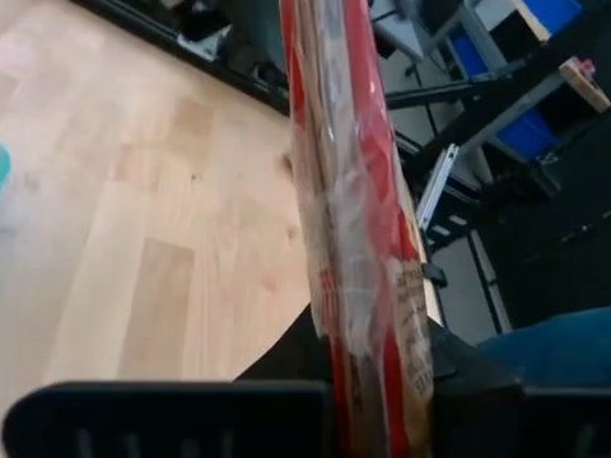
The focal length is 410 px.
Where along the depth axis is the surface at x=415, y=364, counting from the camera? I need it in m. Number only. 0.062
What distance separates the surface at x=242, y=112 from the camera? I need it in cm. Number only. 56.7
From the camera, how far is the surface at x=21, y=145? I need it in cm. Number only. 36.0
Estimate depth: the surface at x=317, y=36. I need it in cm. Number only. 7.4
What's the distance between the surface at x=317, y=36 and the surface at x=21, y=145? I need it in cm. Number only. 37.9
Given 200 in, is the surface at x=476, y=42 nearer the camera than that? yep
